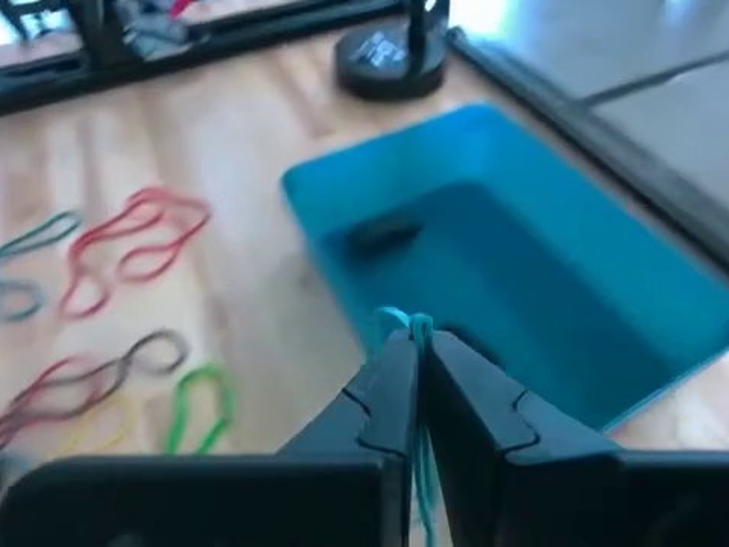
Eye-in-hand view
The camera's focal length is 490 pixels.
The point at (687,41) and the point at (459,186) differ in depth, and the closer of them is the point at (459,186).
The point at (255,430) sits thirty centimetres from the camera.
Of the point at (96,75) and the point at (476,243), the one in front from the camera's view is the point at (476,243).
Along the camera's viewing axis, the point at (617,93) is two hundred nine centimetres out.
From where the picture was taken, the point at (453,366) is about nine centimetres away.
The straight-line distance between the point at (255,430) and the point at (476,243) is twenty-one centimetres.
